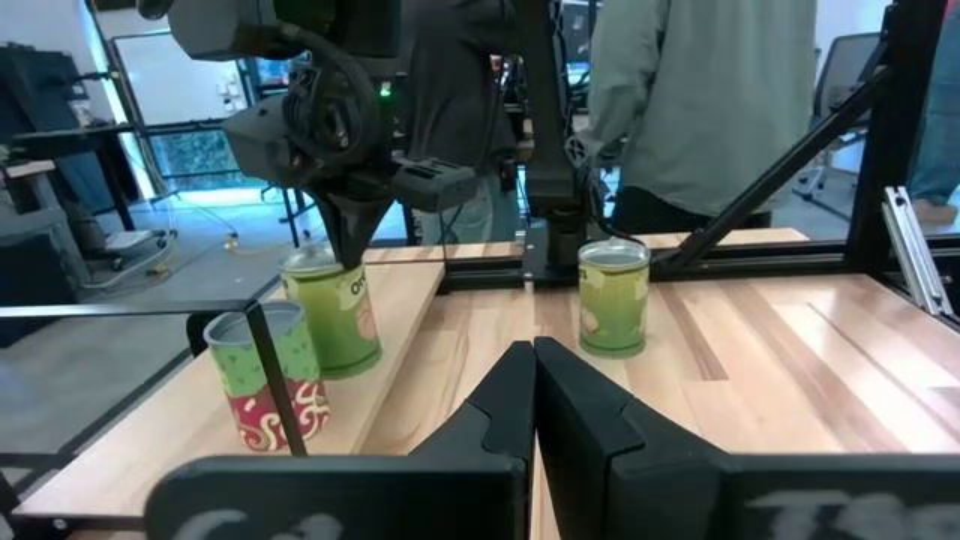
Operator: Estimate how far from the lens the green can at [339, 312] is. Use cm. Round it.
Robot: Estimated at 38 cm.
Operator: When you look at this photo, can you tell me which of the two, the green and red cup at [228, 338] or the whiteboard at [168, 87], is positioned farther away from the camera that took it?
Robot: Farther: the whiteboard
